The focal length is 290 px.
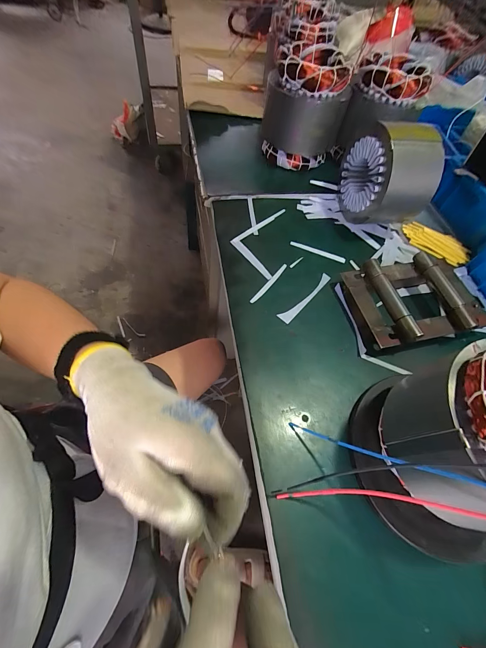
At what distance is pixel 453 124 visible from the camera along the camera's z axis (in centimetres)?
64.5

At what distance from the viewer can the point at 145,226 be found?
61.62 inches

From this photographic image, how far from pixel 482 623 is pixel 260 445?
0.264 m

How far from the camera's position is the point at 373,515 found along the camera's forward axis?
0.308 metres

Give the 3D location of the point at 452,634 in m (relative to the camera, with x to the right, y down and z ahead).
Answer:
(0.199, 0.294, 0.271)

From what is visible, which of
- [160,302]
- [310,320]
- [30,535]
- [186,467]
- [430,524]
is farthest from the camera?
[160,302]

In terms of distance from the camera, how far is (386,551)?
296 mm

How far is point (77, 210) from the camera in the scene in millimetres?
1535

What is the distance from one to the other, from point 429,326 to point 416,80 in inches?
16.99

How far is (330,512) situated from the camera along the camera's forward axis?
311 mm

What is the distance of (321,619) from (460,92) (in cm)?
95.7

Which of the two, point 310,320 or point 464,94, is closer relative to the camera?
point 310,320

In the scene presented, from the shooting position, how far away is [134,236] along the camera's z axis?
1.554 meters

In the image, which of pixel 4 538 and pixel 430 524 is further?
pixel 430 524

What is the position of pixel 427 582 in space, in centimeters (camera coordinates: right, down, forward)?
(18.5, 25.9, 28.7)

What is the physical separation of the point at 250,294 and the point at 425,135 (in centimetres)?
35.6

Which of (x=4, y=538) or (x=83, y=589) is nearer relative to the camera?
(x=4, y=538)

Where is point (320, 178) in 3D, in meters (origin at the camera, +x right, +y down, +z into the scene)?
(0.158, -0.296, 0.583)

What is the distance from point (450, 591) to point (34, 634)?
373mm

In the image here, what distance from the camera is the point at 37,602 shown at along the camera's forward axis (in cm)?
21.8

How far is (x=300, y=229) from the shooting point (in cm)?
52.0

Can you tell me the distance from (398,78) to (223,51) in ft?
2.056

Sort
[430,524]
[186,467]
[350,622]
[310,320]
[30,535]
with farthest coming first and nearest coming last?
[310,320], [430,524], [350,622], [30,535], [186,467]
